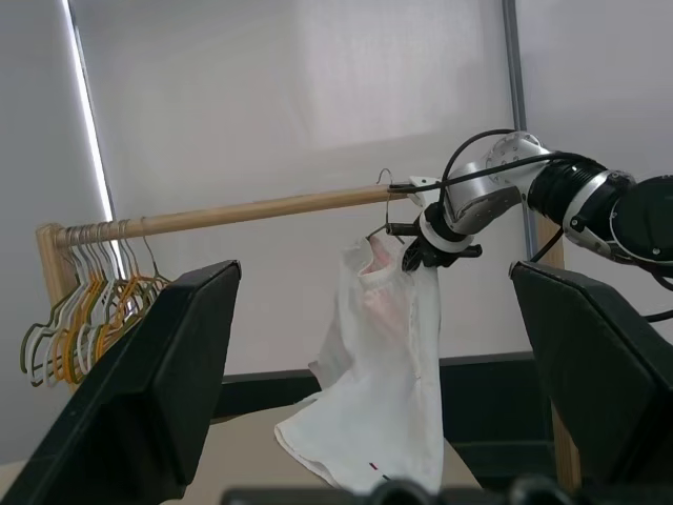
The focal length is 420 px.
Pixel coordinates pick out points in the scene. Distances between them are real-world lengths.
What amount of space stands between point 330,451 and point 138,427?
1.733 feet

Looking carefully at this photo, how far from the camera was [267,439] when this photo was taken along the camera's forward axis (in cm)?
59.2

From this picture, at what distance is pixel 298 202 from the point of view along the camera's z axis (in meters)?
0.678

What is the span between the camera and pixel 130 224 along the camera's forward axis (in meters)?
0.645

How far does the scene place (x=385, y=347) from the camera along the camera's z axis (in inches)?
23.20

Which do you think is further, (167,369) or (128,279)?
(128,279)

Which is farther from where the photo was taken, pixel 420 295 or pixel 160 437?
pixel 420 295

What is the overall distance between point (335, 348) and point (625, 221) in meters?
0.463

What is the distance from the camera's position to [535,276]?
0.308 feet

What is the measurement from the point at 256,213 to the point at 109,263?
0.810ft

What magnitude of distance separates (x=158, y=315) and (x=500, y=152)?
412 millimetres

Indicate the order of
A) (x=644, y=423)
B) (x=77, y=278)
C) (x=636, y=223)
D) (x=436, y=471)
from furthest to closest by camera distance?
1. (x=77, y=278)
2. (x=436, y=471)
3. (x=636, y=223)
4. (x=644, y=423)

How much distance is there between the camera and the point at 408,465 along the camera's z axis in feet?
1.579

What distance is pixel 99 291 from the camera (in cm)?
64.7

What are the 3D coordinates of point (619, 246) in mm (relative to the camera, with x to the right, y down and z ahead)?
(217, -4, 314)

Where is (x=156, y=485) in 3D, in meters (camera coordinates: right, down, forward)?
(-0.030, 0.039, 0.068)

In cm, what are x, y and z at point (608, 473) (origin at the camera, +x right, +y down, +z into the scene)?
(4.6, 3.8, 7.0)

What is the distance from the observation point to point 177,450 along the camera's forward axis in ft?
0.222

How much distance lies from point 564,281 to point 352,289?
0.554m

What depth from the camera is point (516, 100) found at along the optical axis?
48.05 inches

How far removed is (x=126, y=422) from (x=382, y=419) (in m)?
0.539

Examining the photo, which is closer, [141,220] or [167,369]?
[167,369]

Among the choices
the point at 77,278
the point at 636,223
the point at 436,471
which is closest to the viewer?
the point at 636,223
